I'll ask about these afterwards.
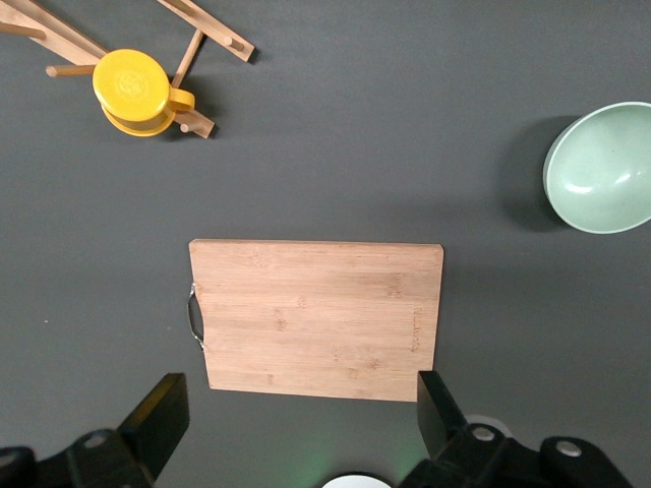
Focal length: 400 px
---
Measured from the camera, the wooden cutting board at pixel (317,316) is 53.9 cm away.
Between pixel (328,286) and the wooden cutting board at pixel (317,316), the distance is 4.9 cm.
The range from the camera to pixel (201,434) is 64.6 cm.
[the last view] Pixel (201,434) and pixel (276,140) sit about 49.1 cm from each other.
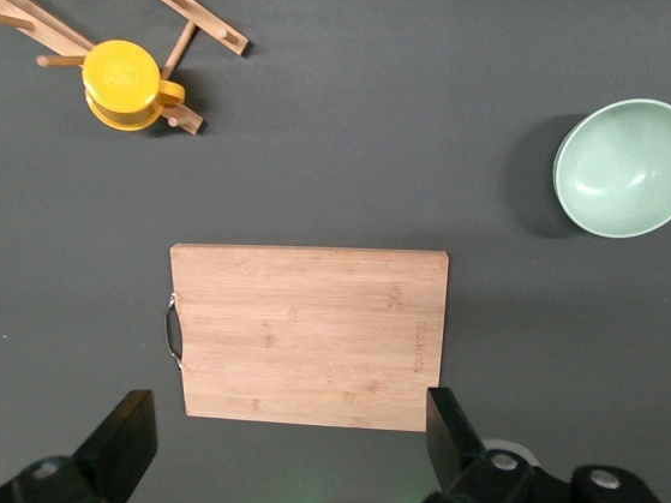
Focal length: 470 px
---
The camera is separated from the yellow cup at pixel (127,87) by 41.7 cm.
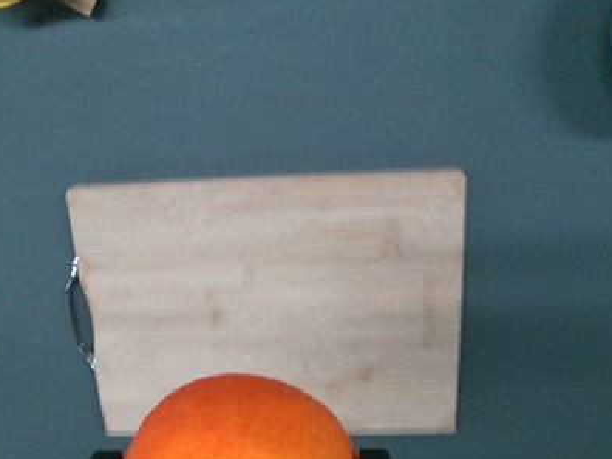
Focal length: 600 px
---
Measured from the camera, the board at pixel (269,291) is 51.4 cm away.
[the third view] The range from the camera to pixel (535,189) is 50.0 cm.
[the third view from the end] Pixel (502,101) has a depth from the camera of 43.8 cm.
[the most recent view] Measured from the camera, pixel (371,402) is 53.7 cm away.
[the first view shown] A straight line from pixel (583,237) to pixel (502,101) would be 19.5 cm long.
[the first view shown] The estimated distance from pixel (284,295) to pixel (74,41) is 37.7 cm.
